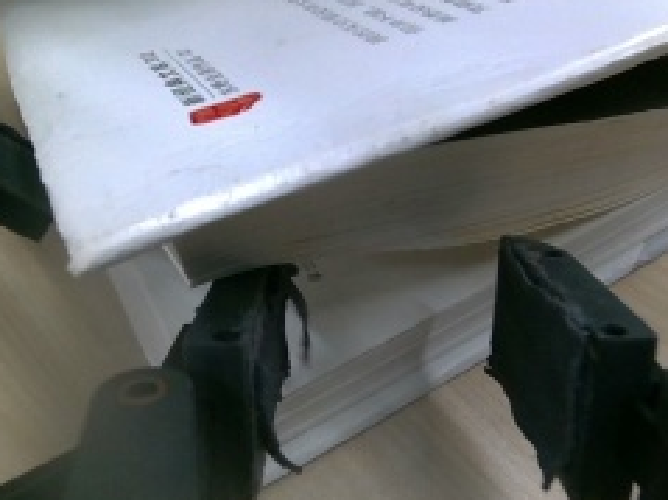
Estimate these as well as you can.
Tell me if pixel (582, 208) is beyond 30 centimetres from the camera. nope
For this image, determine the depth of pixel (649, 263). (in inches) Estimated at 6.1 inches.
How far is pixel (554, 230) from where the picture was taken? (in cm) Roughly 11.6 centimetres from the viewpoint.
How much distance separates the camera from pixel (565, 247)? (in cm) 11.9 centimetres from the camera.
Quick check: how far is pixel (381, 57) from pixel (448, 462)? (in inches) That's roughly 3.2 inches.
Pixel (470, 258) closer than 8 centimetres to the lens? nope
